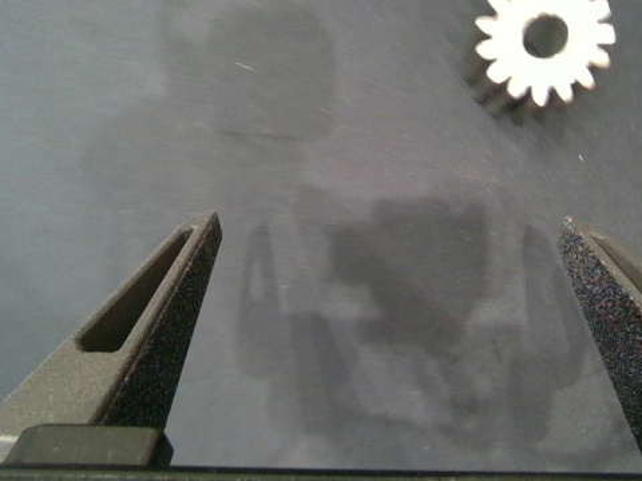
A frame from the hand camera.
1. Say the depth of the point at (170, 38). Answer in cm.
17 centimetres.
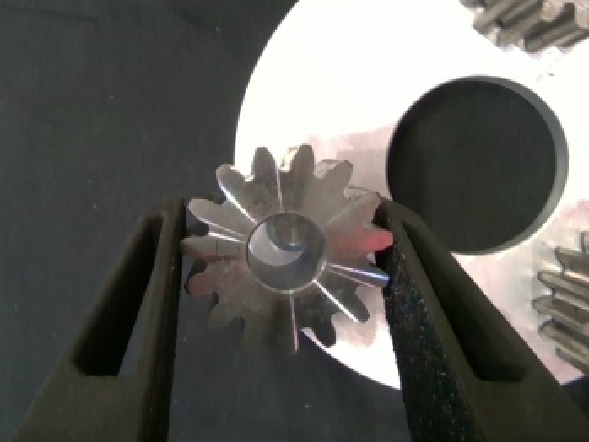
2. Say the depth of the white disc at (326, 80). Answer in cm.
16 centimetres.
